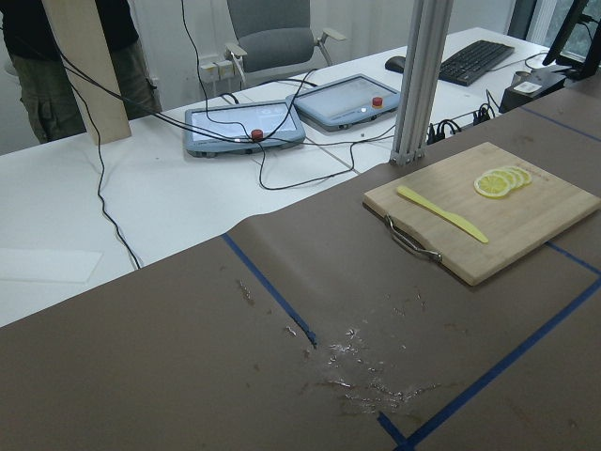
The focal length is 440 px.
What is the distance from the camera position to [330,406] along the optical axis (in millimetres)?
472

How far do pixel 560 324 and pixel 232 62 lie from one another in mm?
1966

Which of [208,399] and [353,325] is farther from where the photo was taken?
[353,325]

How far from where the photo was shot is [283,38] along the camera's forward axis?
222.0 cm

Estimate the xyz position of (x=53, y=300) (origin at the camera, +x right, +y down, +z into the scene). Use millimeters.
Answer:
(-405, 118, 714)

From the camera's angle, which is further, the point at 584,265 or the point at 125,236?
the point at 125,236

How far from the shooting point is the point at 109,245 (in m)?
0.82

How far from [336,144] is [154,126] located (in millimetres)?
500

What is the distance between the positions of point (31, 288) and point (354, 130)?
82.4cm

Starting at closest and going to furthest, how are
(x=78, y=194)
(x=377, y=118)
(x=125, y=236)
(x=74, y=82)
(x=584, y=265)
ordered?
(x=584, y=265) → (x=125, y=236) → (x=78, y=194) → (x=74, y=82) → (x=377, y=118)

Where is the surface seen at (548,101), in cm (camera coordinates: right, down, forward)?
(60.8, -30.9, 106.8)

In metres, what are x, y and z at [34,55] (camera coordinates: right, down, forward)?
(-0.777, -0.501, 1.265)

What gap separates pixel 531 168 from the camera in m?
0.81

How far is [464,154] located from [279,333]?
1.738 ft

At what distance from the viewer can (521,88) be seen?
47.71 inches

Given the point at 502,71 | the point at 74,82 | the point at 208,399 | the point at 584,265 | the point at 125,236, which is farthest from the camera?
the point at 502,71

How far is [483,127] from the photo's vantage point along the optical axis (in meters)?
0.96

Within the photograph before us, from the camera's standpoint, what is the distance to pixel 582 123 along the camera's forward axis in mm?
983

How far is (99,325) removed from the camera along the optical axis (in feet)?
1.82

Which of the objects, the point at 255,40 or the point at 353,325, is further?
the point at 255,40

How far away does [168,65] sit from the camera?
96.20 inches

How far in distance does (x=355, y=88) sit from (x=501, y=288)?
34.33 inches

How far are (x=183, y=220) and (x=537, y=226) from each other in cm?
63.8
